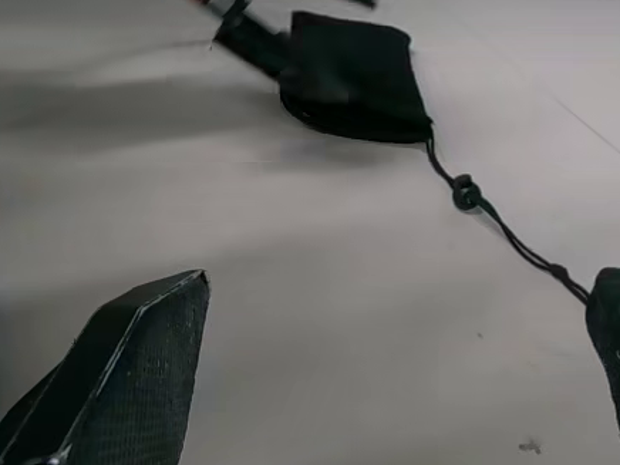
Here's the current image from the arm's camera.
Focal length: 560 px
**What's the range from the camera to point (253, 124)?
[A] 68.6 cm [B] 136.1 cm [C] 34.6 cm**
C

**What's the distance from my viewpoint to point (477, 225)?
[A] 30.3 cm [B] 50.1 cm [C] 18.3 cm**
A

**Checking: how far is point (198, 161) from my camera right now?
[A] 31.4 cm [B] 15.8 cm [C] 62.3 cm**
A

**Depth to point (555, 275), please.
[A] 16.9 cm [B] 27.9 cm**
B

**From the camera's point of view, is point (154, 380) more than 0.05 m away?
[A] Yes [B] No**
A

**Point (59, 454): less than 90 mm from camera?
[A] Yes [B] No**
A

